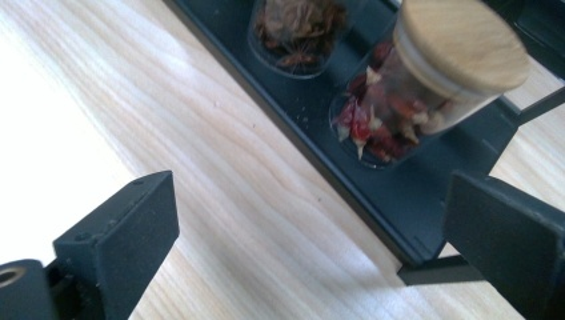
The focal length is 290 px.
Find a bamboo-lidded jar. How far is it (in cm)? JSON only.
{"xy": [449, 62], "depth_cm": 11.8}
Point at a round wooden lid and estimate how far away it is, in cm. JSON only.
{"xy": [465, 42], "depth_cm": 12.6}
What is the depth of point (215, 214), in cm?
16.1
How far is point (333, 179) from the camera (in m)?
0.184
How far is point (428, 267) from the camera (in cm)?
15.6
